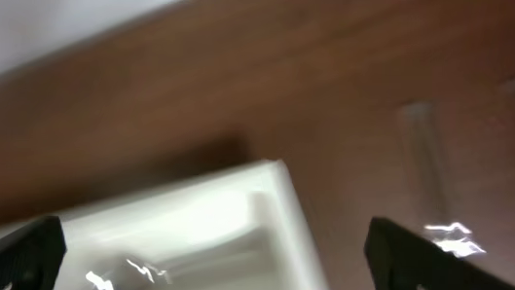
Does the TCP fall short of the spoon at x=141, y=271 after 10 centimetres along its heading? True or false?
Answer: True
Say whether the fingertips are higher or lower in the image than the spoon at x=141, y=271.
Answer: Higher
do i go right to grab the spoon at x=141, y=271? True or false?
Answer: False
